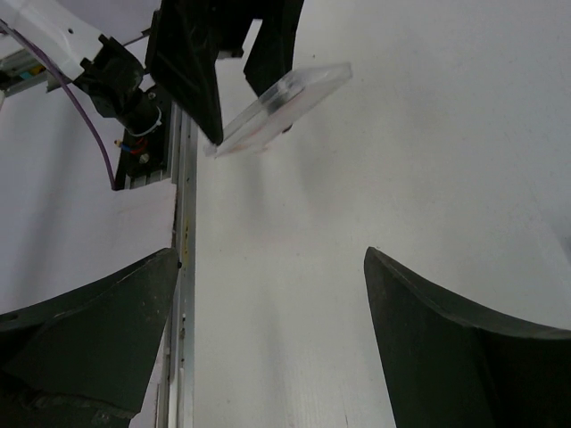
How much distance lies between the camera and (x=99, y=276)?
1.596ft

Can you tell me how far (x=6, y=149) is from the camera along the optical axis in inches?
29.48

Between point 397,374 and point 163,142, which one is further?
point 163,142

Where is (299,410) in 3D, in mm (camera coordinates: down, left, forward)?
(180, -13, 326)

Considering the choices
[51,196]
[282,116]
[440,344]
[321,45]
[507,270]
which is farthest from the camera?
[51,196]

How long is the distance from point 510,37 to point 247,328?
488 millimetres

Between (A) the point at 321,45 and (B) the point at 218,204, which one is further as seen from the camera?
(A) the point at 321,45

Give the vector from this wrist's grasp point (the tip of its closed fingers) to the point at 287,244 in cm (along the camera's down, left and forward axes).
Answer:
(1.3, -0.9, 26.2)

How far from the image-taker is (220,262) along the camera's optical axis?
1.415ft

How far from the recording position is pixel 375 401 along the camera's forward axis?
0.309 meters

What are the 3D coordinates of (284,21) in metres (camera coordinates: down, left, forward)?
(-0.152, 0.001, 0.267)

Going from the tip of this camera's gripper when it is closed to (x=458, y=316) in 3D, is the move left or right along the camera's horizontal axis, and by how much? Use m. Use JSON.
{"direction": "right", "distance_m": 0.046}

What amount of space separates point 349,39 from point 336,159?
0.229 meters

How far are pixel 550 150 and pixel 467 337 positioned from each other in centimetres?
39.0

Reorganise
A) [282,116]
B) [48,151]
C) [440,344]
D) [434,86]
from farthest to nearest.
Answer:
1. [48,151]
2. [434,86]
3. [282,116]
4. [440,344]

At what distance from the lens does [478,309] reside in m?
0.086

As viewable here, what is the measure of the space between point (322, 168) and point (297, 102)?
230 millimetres

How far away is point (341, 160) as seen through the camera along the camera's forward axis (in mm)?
442

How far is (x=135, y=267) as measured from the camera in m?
0.118

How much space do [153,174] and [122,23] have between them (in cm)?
42.8

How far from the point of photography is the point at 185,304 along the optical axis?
16.60 inches

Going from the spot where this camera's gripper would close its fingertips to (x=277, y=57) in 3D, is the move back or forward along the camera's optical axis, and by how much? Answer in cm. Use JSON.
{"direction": "forward", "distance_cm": 12.8}

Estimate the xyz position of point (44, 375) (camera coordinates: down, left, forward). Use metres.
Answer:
(0.031, 0.048, 0.068)

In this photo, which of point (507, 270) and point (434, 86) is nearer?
point (507, 270)

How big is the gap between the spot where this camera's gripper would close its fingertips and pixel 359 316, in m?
0.228

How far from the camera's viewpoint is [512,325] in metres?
0.072

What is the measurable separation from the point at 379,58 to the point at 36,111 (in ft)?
2.488
